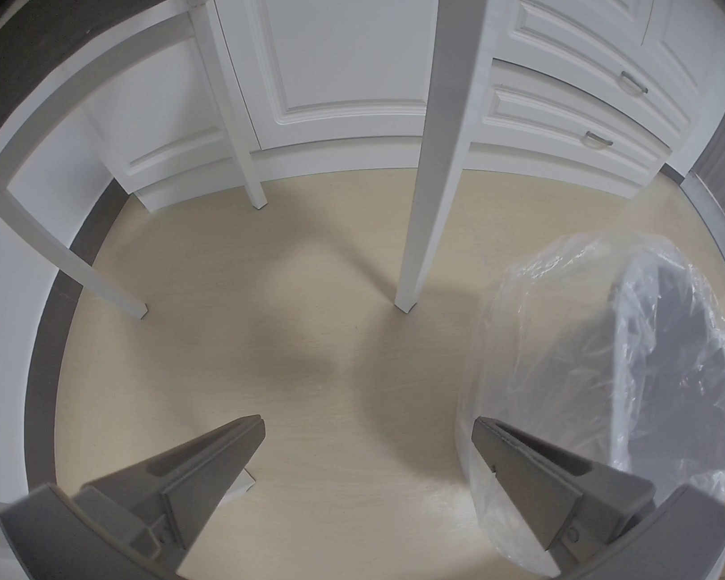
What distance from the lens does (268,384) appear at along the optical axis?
0.29 meters

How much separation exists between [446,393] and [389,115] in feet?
1.60

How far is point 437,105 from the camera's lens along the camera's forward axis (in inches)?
4.23

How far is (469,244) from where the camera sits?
39.4 cm

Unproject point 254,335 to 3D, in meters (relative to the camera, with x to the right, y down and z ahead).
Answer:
(-0.161, 0.066, 0.323)

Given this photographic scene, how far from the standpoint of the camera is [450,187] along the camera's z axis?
15.1 centimetres

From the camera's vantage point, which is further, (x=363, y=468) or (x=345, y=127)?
(x=345, y=127)

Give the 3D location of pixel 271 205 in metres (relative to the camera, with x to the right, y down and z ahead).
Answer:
(-0.193, -0.180, 0.462)

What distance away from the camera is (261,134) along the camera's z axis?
1.286 ft

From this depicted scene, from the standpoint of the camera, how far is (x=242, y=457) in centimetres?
7.0

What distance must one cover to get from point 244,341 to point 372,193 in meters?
0.37

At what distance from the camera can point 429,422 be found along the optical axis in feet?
0.85

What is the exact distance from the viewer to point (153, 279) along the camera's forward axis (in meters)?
0.39

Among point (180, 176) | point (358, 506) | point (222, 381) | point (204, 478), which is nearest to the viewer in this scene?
point (204, 478)

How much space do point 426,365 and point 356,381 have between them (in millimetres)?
95

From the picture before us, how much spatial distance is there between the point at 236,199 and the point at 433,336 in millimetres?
509

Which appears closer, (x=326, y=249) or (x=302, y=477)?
(x=302, y=477)

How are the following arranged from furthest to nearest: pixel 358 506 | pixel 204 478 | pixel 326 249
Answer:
pixel 326 249
pixel 358 506
pixel 204 478

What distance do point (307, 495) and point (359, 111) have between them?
61.4 cm

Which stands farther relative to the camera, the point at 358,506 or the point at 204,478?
the point at 358,506

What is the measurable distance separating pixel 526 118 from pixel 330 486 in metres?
0.73

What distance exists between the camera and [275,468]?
0.23 m

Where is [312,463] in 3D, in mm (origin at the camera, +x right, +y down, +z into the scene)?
(-63, 213, 237)
